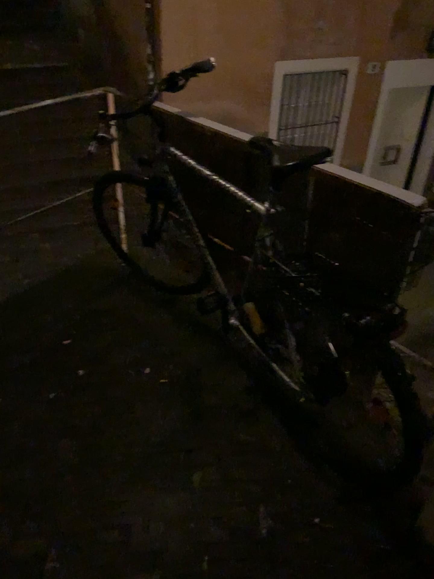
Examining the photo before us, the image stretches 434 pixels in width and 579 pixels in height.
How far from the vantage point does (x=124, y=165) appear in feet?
6.72

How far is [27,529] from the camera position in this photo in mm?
1425

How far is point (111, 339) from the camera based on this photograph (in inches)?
84.9

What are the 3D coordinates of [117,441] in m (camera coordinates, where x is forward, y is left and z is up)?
(1.71, 0.35, -0.56)

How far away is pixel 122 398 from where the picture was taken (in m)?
1.87

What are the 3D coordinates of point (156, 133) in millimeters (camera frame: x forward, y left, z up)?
(1783, 223, 555)

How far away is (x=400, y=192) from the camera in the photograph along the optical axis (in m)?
1.35

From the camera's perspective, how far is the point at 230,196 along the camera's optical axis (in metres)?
1.97

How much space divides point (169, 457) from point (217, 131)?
1215mm

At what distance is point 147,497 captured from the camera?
5.00ft

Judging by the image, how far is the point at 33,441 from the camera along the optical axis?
169 cm

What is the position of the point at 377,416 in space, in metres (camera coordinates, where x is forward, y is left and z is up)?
(1.45, -0.49, -0.40)

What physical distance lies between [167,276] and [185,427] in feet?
2.91

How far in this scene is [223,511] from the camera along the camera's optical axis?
150cm

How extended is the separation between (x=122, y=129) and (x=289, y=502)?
1.50m

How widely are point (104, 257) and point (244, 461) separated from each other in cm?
151
